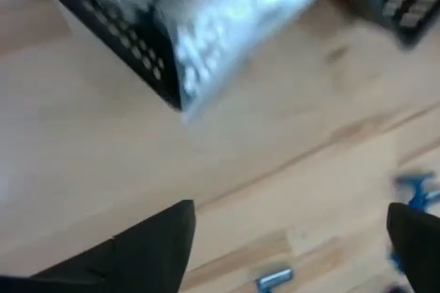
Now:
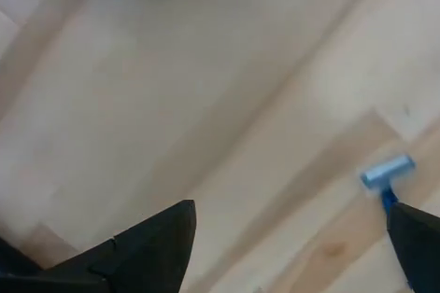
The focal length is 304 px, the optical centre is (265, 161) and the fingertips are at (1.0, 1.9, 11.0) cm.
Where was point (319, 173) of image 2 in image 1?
[225, 265]
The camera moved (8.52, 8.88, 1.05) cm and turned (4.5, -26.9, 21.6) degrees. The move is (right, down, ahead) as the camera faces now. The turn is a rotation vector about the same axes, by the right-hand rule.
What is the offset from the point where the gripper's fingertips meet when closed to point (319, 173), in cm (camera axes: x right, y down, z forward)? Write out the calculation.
Match in image 1: (225, 265)
Lens distortion: small
Without the rotation = (225, 265) rotated by (-4.5, 26.9, -21.6) degrees = (423, 282)
Parallax in y = 282 − 173 = 109 px
Pixels from centre = 282 − 161 = 121 px
Depth = (focal length × move down − pixels from centre × move ahead) / parallax = (304 × 8.88 − 121 × 1.05) / 109 = (2699.52 − 127.05) / 109 = 2572.47 / 109 = 23.6 cm
Right of the camera = (x − centre x) × depth / focal length = (319 − 265) × 23.6 / 304 = 4.2 cm
Down from the camera = (y − centre y) × depth / focal length = (173 − 161) × 23.6 / 304 = 0.9 cm
Offset = (right, down, depth) − fingertips = (4.2, 0.9, 23.6) − (1.0, 1.9, 11.0) = (3.2, -1.0, 12.6) cm
If I closed now, would that point be between the fingertips? no
